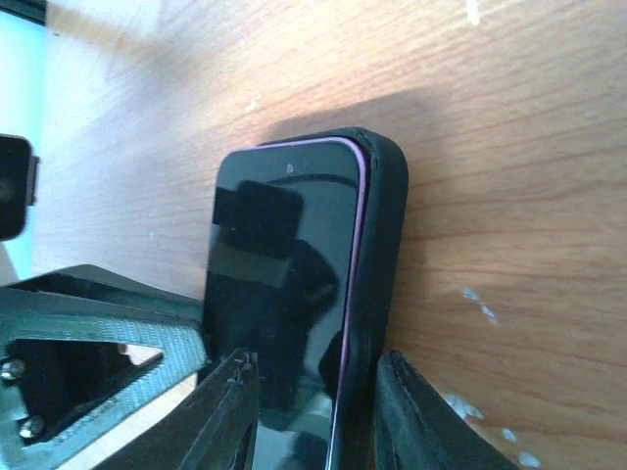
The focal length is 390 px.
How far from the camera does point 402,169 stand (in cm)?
9.4

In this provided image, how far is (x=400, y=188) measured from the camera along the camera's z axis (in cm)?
9.4

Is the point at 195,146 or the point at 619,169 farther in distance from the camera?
the point at 195,146

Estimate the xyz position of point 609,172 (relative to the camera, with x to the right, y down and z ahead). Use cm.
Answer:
(5.7, -1.2, 7.3)

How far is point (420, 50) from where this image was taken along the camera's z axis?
0.105 meters

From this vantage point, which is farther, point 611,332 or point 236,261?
point 236,261

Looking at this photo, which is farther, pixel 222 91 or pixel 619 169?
pixel 222 91

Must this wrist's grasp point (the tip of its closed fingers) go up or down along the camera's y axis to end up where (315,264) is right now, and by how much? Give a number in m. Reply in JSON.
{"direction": "up", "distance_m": 0.024}

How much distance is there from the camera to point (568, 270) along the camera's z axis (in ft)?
0.254

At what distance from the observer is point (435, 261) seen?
0.323 feet

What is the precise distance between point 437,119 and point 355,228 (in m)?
0.037

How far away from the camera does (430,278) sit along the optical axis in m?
0.099

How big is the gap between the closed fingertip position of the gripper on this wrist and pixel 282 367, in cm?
1.8

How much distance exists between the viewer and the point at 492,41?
0.298 feet

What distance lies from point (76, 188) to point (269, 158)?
1.090 ft

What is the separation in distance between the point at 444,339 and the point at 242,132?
0.387 ft

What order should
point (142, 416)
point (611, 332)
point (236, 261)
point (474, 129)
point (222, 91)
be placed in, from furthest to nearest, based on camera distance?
point (142, 416) > point (222, 91) > point (236, 261) > point (474, 129) > point (611, 332)

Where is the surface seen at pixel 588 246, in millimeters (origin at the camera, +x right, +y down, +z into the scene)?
(55, 3, 75)

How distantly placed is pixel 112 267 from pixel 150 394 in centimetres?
17.8

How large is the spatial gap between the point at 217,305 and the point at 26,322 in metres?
0.061

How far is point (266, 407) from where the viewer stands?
11.4 centimetres

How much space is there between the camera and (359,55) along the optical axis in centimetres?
12.1

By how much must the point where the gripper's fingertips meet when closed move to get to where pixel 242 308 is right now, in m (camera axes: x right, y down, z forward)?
(-0.025, -0.007, 0.032)

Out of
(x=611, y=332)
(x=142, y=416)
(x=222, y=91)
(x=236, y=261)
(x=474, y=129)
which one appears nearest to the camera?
(x=611, y=332)

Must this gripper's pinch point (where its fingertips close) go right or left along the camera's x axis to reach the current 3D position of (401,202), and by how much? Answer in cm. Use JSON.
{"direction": "right", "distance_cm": 2.0}

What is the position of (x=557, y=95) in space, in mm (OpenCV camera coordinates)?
(52, -29, 80)

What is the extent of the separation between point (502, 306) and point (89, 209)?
1.141ft
